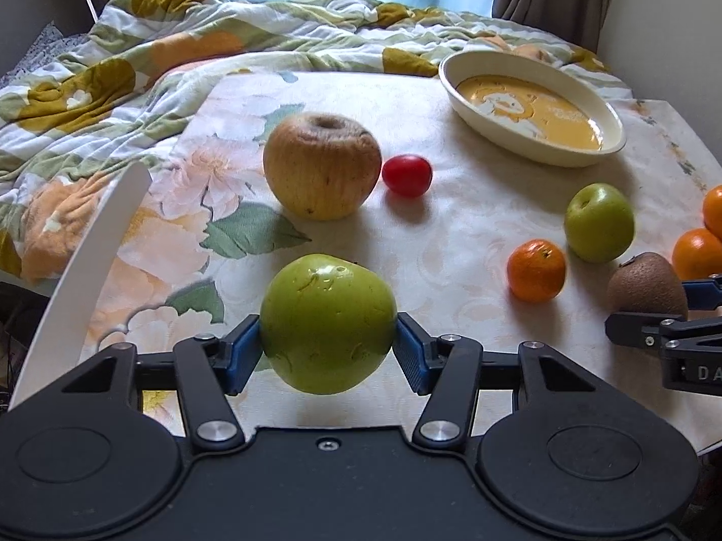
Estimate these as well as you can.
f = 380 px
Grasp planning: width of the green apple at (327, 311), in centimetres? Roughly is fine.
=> Approximately 5 cm.
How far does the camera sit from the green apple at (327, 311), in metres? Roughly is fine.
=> Approximately 0.12 m.
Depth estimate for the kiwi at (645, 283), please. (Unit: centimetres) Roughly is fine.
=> Approximately 16 cm.
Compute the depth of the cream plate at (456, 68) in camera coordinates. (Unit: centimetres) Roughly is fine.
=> Approximately 34 cm.
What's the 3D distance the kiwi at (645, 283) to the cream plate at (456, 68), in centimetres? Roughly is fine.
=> Approximately 28 cm.
